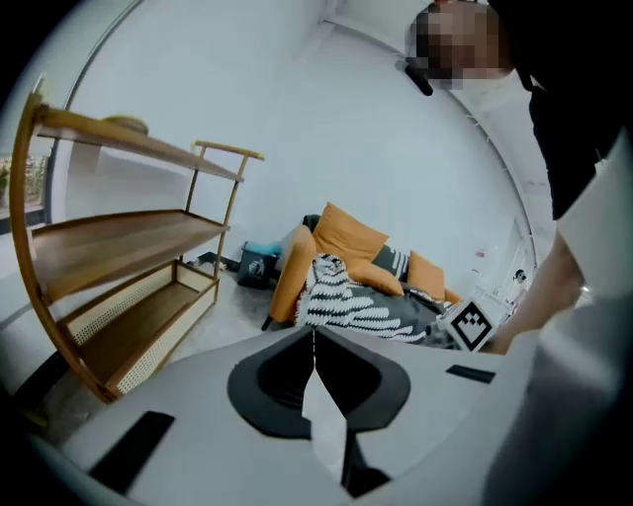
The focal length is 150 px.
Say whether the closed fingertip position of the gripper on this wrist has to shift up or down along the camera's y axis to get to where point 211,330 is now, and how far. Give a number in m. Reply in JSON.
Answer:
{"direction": "down", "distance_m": 0.304}

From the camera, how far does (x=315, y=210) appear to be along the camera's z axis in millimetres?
1081

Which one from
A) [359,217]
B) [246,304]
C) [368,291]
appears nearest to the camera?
[368,291]

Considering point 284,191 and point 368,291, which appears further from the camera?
point 284,191

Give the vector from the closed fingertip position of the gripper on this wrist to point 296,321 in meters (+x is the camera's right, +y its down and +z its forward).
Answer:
(-0.081, 0.231, 0.476)

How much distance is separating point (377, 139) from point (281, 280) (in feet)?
4.10

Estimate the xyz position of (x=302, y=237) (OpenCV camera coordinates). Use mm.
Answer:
(-47, -64, 595)

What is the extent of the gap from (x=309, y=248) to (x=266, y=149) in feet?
2.93

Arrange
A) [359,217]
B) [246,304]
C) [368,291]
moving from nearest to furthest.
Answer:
[368,291] → [246,304] → [359,217]

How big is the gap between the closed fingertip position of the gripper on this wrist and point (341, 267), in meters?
0.64

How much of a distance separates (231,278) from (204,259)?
0.901 ft

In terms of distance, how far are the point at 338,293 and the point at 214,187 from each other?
1.07m

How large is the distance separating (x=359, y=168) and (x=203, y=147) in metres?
1.01

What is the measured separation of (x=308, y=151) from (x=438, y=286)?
1.54m

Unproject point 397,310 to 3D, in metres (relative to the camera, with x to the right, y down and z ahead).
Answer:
(0.420, 0.290, 0.668)

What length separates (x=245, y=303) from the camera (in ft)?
2.73

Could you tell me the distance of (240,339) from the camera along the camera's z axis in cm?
59.8

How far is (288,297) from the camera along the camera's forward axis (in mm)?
586

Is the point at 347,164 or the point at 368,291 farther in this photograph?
the point at 347,164

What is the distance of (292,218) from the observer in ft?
3.54

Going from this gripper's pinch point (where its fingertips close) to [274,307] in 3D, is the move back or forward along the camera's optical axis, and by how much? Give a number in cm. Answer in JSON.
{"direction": "forward", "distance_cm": 50.3}

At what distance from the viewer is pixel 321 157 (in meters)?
0.98

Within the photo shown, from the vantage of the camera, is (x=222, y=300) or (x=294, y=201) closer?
(x=222, y=300)

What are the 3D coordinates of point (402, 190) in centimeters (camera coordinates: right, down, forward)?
(73.4, -52.9, 108.1)

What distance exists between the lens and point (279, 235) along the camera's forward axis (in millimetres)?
1097

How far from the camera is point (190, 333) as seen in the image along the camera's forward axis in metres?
0.49

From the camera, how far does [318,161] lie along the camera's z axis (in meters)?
0.99
